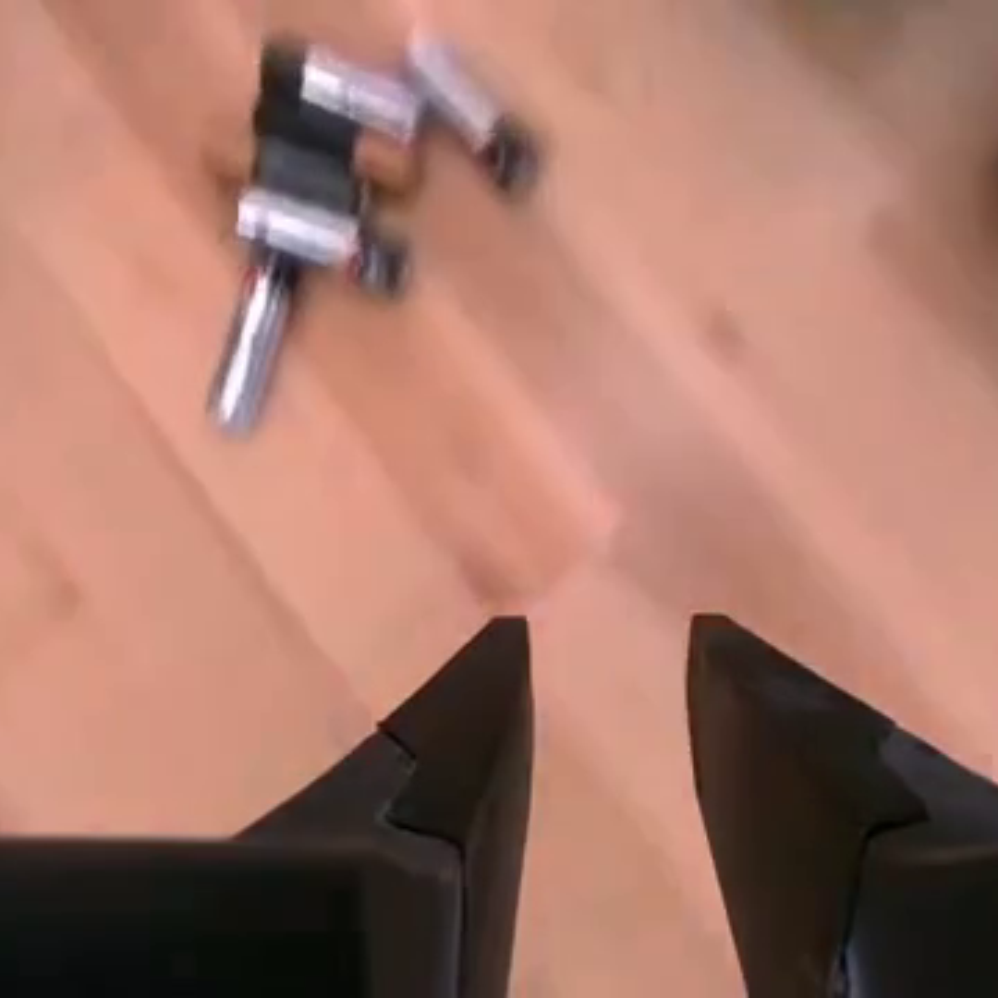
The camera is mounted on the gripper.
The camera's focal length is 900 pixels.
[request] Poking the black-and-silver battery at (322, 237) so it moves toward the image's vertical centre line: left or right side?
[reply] Left
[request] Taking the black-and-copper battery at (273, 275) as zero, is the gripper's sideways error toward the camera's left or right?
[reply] Right
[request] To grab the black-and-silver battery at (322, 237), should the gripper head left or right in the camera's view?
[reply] Left
